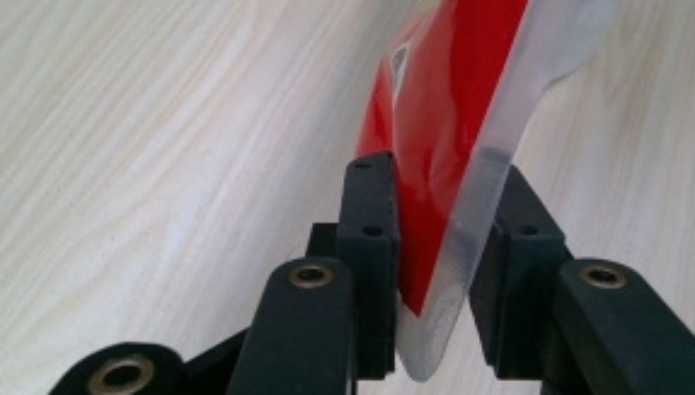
Which object has the greater depth, point 316,44 or point 674,241? Answer: I'd go with point 316,44.
Farther one, point 497,151 or point 61,245? Answer: I think point 61,245.
what depth is point 638,3 at
Report lengths in meters. Answer: Its depth is about 0.312m.
